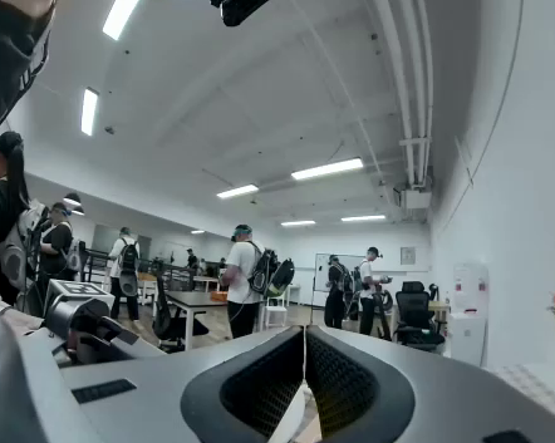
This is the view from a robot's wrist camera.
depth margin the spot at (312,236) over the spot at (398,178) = 1.7 m
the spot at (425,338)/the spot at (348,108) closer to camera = the spot at (425,338)
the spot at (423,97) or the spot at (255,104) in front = the spot at (423,97)
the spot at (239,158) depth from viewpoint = 2.8 m
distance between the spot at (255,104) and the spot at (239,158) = 1.0 m
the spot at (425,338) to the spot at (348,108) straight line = 2.4 m
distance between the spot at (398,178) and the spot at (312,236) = 2.1 m
